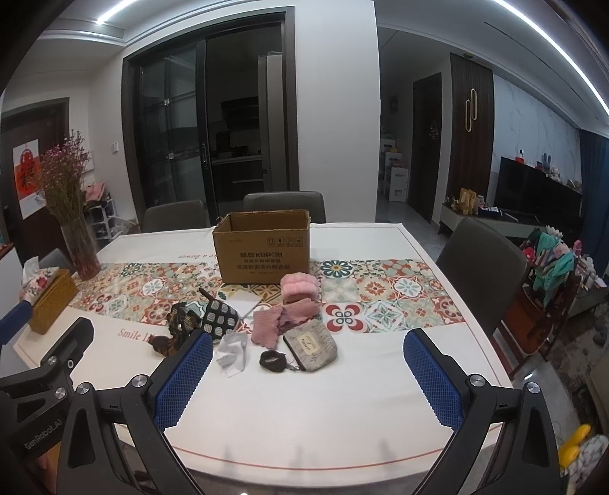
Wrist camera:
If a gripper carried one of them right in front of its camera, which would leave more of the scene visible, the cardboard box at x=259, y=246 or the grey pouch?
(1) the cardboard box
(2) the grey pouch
(2) the grey pouch
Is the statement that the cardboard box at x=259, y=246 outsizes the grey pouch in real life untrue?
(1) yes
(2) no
(2) no
